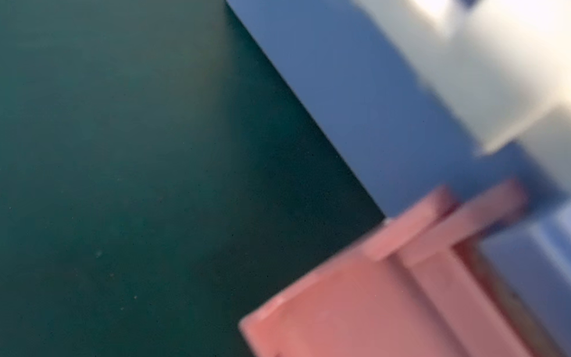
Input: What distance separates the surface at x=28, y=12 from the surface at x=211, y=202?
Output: 0.091 metres
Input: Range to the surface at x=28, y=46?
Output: 0.124 metres
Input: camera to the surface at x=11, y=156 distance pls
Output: 0.114 metres
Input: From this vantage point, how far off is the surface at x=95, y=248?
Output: 0.108 metres
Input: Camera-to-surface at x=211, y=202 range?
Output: 0.113 metres
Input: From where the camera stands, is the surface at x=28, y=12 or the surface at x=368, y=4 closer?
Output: the surface at x=368, y=4
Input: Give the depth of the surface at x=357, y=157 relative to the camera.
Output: 0.106 metres
